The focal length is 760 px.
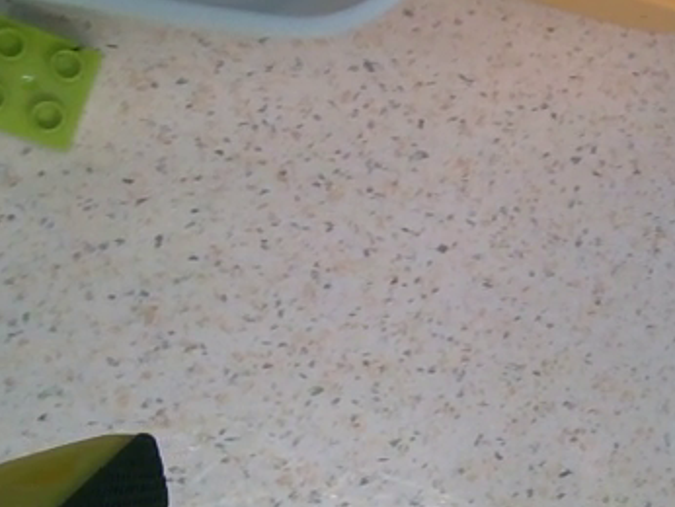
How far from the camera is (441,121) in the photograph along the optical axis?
0.939ft

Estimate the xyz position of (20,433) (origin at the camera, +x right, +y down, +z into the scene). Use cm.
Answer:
(-9.8, 5.6, 25.0)

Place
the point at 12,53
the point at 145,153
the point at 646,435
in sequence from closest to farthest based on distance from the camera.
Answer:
1. the point at 12,53
2. the point at 145,153
3. the point at 646,435

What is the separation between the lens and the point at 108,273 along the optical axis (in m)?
0.254

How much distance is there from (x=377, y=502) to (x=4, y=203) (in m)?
0.165

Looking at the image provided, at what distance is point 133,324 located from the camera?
0.258 meters

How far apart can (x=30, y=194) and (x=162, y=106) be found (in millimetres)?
49

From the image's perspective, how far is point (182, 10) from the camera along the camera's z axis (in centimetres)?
19.1

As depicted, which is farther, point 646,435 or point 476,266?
point 646,435

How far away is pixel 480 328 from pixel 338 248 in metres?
0.067

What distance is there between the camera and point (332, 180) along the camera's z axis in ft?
0.902

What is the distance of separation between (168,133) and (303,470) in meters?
0.127

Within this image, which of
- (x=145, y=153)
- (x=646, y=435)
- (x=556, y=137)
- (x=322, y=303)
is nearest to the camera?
(x=145, y=153)

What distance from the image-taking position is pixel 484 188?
294 millimetres

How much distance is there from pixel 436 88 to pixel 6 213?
0.153 metres

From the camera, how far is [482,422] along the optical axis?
300 mm

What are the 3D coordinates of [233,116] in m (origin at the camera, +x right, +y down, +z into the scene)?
(-0.035, -0.047, 0.262)

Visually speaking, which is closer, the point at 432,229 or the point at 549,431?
the point at 432,229

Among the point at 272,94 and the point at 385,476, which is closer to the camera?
the point at 272,94

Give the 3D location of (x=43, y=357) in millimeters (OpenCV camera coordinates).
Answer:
(-91, 32, 250)

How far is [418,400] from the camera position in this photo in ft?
0.955

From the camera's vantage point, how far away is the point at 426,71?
283 mm

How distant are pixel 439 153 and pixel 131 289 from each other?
0.121 m
